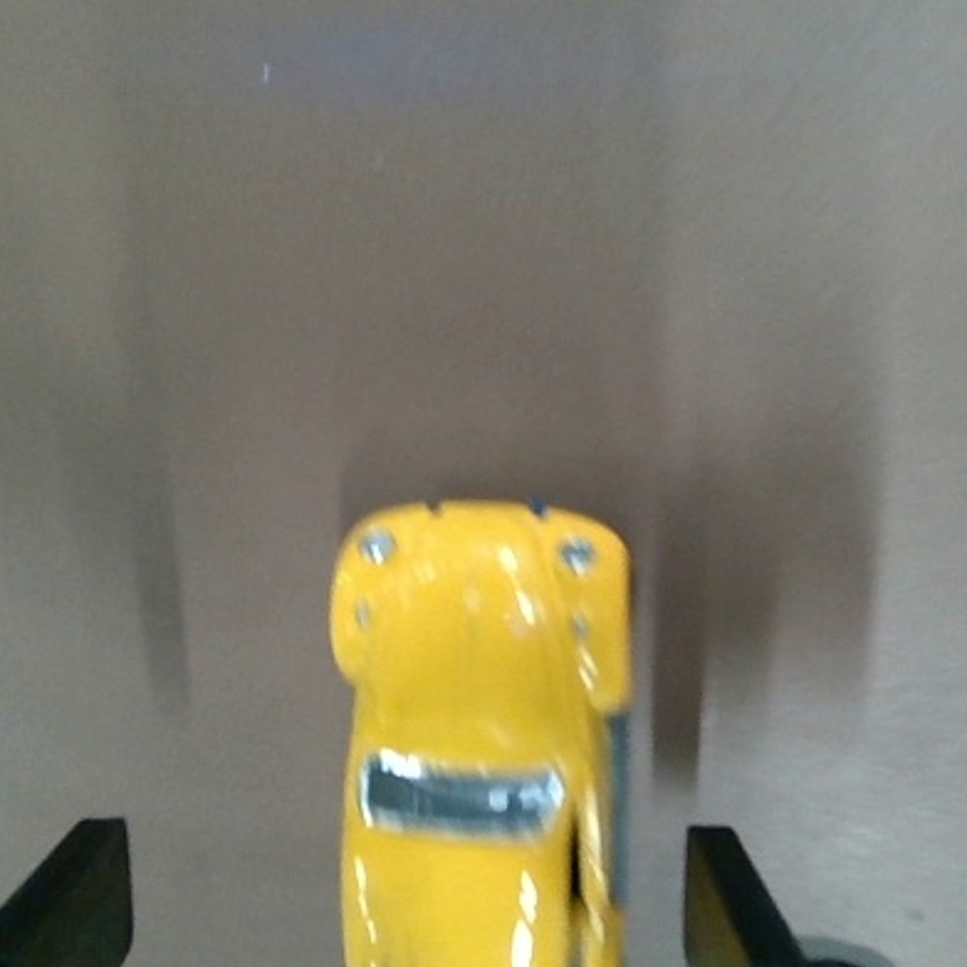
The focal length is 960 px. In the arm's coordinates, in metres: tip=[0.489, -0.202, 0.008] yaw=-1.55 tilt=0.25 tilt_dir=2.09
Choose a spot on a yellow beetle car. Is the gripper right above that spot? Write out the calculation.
Yellow beetle car: at (481, 617)
Where the gripper would land: (415, 846)
Gap right in the image ~ 0.015 m
Gap up in the image ~ 0.048 m
Image right, in the arm's axes = (cos(yaw), sin(yaw)) = (cos(-1.55), sin(-1.55)) = (0.021, -1.000)
Image up, in the arm's axes = (-sin(yaw), cos(yaw)) = (1.000, 0.021)
Move = gap right * image right + gap up * image up = 0.015 * (0.021, -1.000) + 0.048 * (1.000, 0.021) = (0.048, -0.014) m
Goal = tip + move = (0.489, -0.202) + (0.048, -0.014) = (0.537, -0.216) m
Distance to move = sqrt(0.048**2 + (-0.014)**2) = 0.050 m
Lined up (within 0.02 m)? 0.050 >= 0.02, so no
